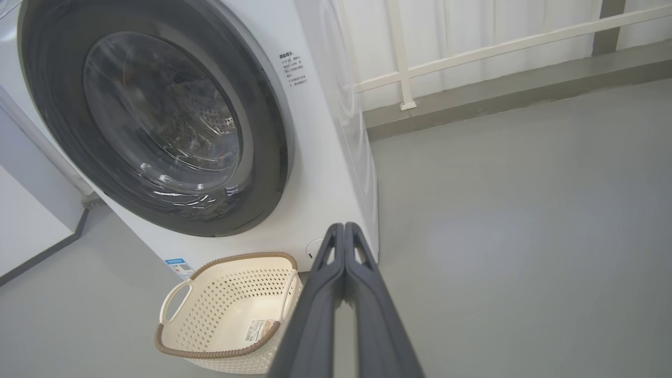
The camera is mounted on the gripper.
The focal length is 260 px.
Input: Give me the depth of the surface at (469, 199). In m, please. Leave out the unit.
Output: 0.710
Input: ok so the surface at (401, 67) and the surface at (150, 307), which one is further away from the camera in this shot
Output: surface at (401, 67)
Input: If you stretched a string from the surface at (464, 130) straight to the railing located at (398, 46), how long would it be? In m, please. Leave out the unit.
Output: 0.431
Input: Compute the norm of the vector from the surface at (399, 94) to the surface at (401, 67). In m, please. Leave out the unit.
Output: 0.126
Input: Can you measure the surface at (469, 199) to the surface at (150, 307)? In m, please. Leave out the unit.
Output: 0.973
Input: How much distance separates the camera from the railing located at (398, 46)? In m, please. Leave out the unit.
Output: 1.031
Input: camera to the surface at (384, 118) distance pls
In m, please. Leave out the unit.
Output: 1.167
Input: Looking at this photo, what's the depth of the surface at (464, 130)? In m, please. Leave out the unit.
Output: 1.034
